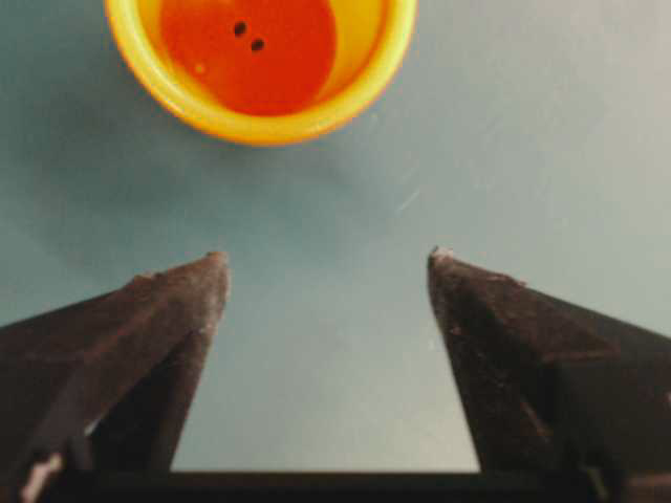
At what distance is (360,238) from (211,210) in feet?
0.16

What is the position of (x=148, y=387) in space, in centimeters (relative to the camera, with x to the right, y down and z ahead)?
(-3.5, 2.8, 13.5)

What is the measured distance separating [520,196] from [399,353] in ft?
0.22

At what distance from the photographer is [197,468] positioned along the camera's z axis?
21.6 cm

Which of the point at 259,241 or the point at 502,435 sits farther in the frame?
the point at 259,241

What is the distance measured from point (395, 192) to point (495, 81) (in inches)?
1.93

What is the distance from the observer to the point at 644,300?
0.24m

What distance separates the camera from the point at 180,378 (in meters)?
0.14

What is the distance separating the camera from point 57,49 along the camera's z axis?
0.644ft

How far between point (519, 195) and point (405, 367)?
69 mm

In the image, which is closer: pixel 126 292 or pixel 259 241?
pixel 126 292

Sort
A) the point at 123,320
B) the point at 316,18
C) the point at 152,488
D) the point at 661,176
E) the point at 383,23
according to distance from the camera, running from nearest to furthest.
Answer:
the point at 152,488
the point at 123,320
the point at 383,23
the point at 316,18
the point at 661,176

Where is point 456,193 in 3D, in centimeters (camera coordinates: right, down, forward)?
(4.4, -1.8, 22.0)

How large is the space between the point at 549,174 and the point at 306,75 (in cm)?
8.9

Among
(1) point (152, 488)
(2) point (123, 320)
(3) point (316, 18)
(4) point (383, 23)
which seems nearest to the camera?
(1) point (152, 488)

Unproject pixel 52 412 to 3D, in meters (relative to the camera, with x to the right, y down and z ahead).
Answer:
(-0.036, 0.022, 0.089)

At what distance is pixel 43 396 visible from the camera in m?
0.09

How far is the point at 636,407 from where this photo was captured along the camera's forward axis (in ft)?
0.29

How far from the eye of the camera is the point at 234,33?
0.20 metres

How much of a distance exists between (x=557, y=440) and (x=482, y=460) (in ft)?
0.12

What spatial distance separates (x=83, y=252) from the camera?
0.20 meters

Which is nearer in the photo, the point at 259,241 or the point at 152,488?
the point at 152,488

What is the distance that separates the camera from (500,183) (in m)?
0.22
